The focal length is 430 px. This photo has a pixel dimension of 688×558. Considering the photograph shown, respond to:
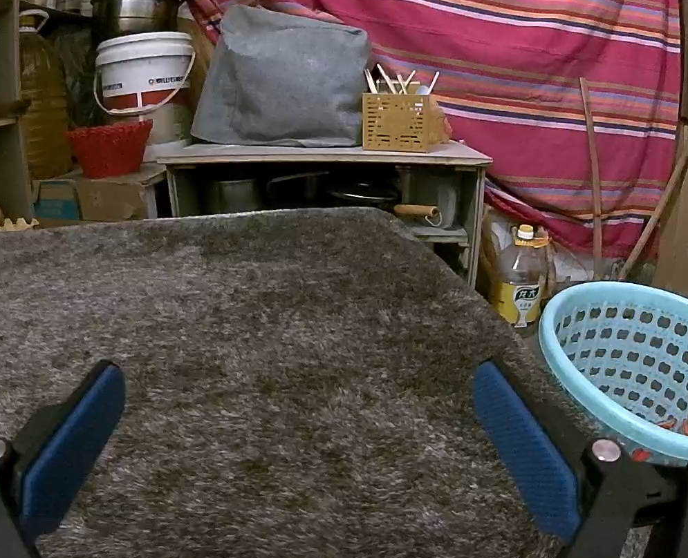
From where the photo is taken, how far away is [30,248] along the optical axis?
1.599ft

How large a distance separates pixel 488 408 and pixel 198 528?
15.1 centimetres

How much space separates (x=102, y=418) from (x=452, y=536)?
0.540 ft

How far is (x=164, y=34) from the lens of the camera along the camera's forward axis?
3.152 ft

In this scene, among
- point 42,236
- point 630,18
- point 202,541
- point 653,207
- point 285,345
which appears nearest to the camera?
point 202,541

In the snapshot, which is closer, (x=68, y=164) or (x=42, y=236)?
(x=42, y=236)

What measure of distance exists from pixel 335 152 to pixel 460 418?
779 mm

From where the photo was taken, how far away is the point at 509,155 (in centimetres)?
128.7

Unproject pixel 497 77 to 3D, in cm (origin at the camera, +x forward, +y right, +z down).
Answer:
(118.3, 50.5, -62.1)

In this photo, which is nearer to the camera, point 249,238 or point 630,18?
point 249,238

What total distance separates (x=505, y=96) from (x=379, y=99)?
566mm

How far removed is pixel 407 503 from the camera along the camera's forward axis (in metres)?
0.192

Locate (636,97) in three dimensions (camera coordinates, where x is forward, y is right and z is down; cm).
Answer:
(119.1, 110.5, -61.9)

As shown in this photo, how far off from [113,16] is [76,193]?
21.94 inches

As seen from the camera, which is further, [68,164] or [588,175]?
[588,175]

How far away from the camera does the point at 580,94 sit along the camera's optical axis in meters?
1.212

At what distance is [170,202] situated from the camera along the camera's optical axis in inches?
38.32

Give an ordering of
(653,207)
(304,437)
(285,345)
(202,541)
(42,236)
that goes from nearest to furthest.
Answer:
(202,541) < (304,437) < (285,345) < (42,236) < (653,207)

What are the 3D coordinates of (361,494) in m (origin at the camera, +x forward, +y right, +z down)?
(0.200, 0.012, 0.111)

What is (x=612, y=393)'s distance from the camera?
0.422 meters

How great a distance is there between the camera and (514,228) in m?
1.384

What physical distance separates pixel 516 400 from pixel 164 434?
0.211 meters

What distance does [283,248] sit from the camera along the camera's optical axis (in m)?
0.520
